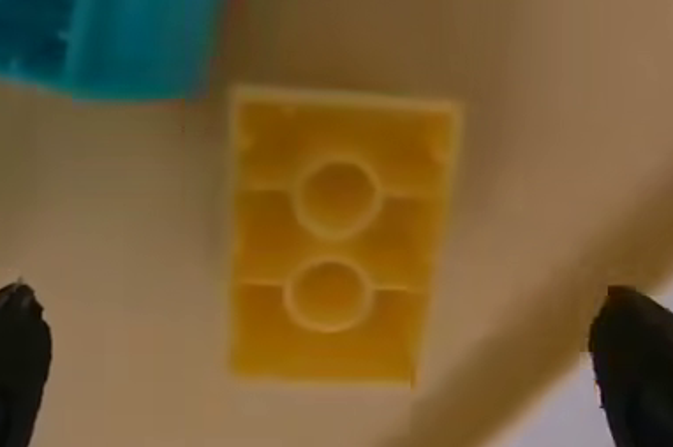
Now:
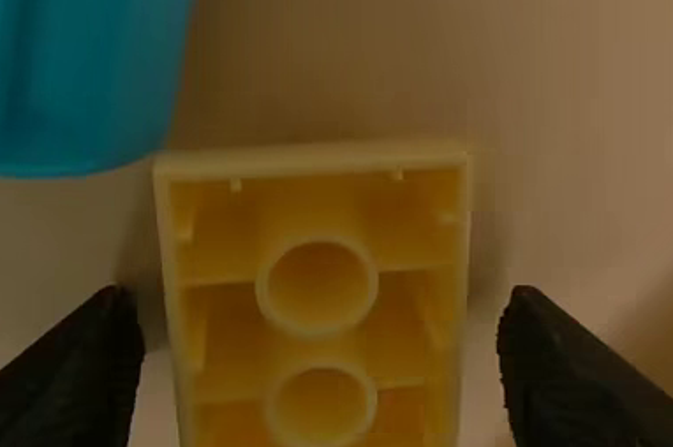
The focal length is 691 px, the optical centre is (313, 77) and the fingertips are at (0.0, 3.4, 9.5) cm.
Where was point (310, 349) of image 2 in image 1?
[326, 247]
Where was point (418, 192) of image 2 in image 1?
[417, 134]
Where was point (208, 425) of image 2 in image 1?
[240, 301]
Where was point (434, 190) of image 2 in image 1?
[430, 134]
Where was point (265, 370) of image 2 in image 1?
[287, 261]
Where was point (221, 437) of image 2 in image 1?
[247, 313]
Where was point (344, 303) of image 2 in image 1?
[353, 215]
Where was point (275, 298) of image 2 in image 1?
[305, 203]
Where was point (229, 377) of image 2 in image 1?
[260, 265]
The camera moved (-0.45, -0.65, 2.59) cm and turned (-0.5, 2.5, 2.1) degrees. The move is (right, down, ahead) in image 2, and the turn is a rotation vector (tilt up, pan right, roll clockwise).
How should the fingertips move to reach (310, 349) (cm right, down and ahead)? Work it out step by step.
Match in image 1: (326, 247)
Lens distortion: small
Corrected for the turn = (326, 247) rotated by (0.5, -2.5, -2.1) degrees = (302, 241)
Disparity in y = 241 - 349 = -108 px
Pixels from centre = 241 - 77 = 164 px
Depth = (focal length * move down - pixels from centre * move ahead) / disparity = (691 * (-0.65) - 164 * 2.59) / (-108) = (-449.15 - 424.76) / (-108) = -873.91 / (-108) = 8.1 cm
Right of the camera = (x - centre x) * depth / focal length = (310 - 313) * 8.1 / 691 = 0.0 cm
Down from the camera = (y - centre y) * depth / focal length = (349 - 77) * 8.1 / 691 = 3.2 cm
Offset = (right, down, depth) - fingertips = (0.0, 3.2, 8.1) - (0.0, 3.4, 9.5) = (0.0, -0.2, -1.4) cm
Between the fingers? yes
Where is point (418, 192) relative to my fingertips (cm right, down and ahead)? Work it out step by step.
Match in image 1: (417, 134)
Lens distortion: small
Corrected for the turn = (417, 134) rotated by (0.5, -2.5, -2.1) degrees = (388, 124)
Disparity in y = 124 - 192 = -68 px
Pixels from centre = 124 - 77 = 47 px
Depth = (focal length * move down - pixels from centre * move ahead) / disparity = (691 * (-0.65) - 47 * 2.59) / (-68) = (-449.15 - 121.73) / (-68) = -570.88 / (-68) = 8.4 cm
Right of the camera = (x - centre x) * depth / focal length = (418 - 313) * 8.4 / 691 = 1.3 cm
Down from the camera = (y - centre y) * depth / focal length = (192 - 77) * 8.4 / 691 = 1.4 cm
Offset = (right, down, depth) - fingertips = (1.3, 1.4, 8.4) - (0.0, 3.4, 9.5) = (1.3, -2.0, -1.1) cm
Between the fingers? no
